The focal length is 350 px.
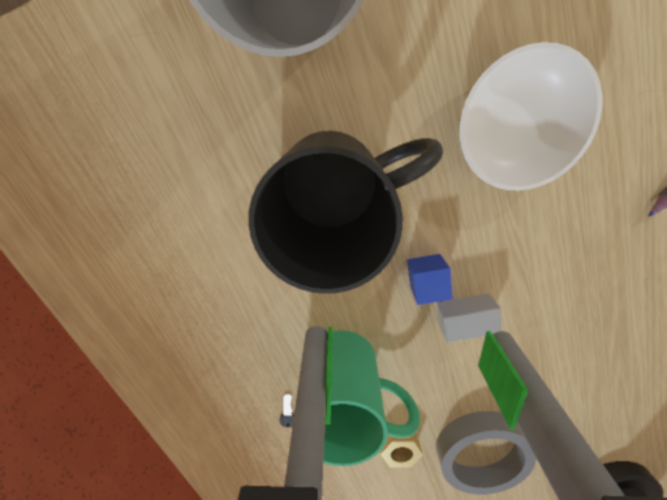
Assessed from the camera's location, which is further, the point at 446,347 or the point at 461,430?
the point at 461,430

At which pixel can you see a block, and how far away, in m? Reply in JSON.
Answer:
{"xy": [430, 279], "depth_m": 0.277}

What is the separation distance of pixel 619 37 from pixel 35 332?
0.697 m

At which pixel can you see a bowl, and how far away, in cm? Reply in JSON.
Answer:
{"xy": [530, 116], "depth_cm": 25.4}

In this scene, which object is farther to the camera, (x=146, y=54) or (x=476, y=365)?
(x=476, y=365)

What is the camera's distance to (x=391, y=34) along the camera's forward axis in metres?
0.238

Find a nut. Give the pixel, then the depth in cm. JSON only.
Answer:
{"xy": [401, 453], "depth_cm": 38.1}

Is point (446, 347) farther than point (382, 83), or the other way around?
point (446, 347)

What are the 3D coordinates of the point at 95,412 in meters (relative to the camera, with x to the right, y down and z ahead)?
(-0.355, 0.242, 0.518)

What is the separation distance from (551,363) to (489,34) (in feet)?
0.993

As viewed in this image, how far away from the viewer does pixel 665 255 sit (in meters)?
0.299

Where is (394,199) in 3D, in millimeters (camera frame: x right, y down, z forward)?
(30, -25, 170)

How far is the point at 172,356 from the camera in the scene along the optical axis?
0.345 metres

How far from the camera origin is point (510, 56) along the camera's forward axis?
0.720ft

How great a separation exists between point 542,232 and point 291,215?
0.689ft

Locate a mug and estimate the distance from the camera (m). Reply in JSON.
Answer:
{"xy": [334, 210], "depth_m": 0.282}

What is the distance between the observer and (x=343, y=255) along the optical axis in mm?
228

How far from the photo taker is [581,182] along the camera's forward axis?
27.6 centimetres

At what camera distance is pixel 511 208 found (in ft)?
0.933

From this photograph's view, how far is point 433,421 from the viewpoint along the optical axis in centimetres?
37.6

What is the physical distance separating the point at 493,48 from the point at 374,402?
0.268 m

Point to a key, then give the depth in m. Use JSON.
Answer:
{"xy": [287, 413], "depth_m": 0.370}
